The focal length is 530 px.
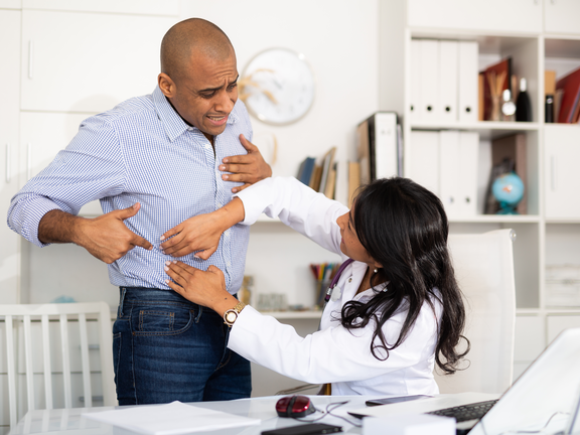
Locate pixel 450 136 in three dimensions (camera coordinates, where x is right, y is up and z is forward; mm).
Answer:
(745, 376, 2468)

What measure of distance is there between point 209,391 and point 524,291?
1763mm

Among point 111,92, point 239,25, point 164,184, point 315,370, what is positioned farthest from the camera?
point 239,25

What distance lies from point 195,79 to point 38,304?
4.23ft

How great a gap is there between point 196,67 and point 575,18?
201cm

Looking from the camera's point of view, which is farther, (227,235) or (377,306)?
(227,235)

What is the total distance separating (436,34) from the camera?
2.44 metres

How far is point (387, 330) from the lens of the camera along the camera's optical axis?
1.20m

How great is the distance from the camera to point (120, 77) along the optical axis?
85.8 inches

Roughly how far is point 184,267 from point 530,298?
1896 mm

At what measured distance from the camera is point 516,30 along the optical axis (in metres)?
2.45

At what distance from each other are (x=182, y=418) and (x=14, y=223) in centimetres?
72

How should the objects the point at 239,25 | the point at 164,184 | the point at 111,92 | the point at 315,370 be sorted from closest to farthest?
1. the point at 315,370
2. the point at 164,184
3. the point at 111,92
4. the point at 239,25

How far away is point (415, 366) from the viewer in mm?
1271

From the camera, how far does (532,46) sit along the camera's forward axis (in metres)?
2.52

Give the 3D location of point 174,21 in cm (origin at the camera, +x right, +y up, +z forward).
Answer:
(-48, 82, 221)

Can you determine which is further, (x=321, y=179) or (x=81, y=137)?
(x=321, y=179)

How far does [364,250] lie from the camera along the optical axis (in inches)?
52.3

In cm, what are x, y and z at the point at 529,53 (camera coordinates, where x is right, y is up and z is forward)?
(115, 78, 255)

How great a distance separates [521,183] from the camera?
2.54 m

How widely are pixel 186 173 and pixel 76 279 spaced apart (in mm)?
1139

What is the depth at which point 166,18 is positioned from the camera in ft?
7.22

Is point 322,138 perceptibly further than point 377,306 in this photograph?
Yes
